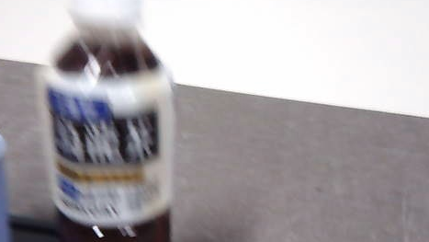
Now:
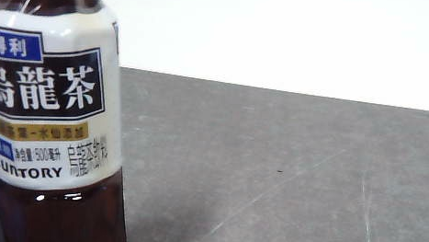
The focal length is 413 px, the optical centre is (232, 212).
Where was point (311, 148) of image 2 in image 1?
[351, 165]
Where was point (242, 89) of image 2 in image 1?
[282, 103]
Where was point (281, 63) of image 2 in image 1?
[322, 77]
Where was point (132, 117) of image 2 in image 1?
[176, 134]
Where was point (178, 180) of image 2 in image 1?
[219, 199]
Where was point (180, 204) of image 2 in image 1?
[221, 224]
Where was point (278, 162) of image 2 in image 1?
[317, 180]
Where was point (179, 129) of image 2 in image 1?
[221, 146]
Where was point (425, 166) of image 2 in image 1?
out of view
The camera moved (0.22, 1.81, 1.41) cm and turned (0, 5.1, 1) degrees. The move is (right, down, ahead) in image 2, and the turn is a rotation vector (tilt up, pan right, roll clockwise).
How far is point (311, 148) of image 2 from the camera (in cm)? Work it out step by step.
Match in image 1: (351, 165)
Lens distortion: small
Corrected for the turn = (351, 165) rotated by (0, -5.1, -1) degrees = (311, 164)
Shift in y = 164 − 148 = 16 px
Pixels from centre = 164 − 212 = -48 px
Depth = (focal length × move down − pixels from centre × move ahead) ÷ shift = (413 × 1.81 − (-48) × 1.41) ÷ 16 = (747.53 − (-67.68)) ÷ 16 = 815.21 ÷ 16 = 51.0 cm
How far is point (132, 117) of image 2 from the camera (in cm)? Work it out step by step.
Match in image 1: (176, 134)
Lens distortion: small
Corrected for the turn = (176, 134) rotated by (0, -5.1, -1) degrees = (137, 134)
Shift in y = 134 − 117 = 17 px
Pixels from centre = 134 − 212 = -78 px
Depth = (focal length × move down − pixels from centre × move ahead) ÷ shift = (413 × 1.81 − (-78) × 1.41) ÷ 17 = (747.53 − (-109.98)) ÷ 17 = 857.51 ÷ 17 = 50.4 cm
